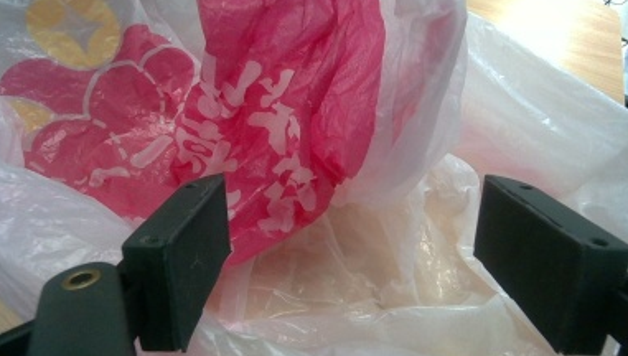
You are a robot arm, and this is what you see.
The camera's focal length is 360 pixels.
Euclidean distance the bag near 302,127 to point 605,73 ... 35.9 centimetres
depth of the bag near 302,127 ... 13.1 centimetres
front-most of point 224,2, point 566,119 ... point 224,2
real distance point 192,18 to point 224,2 ... 11.9 centimetres
point 437,114 camera distance ... 11.8 centimetres
point 337,172 observed depth ... 13.6 centimetres
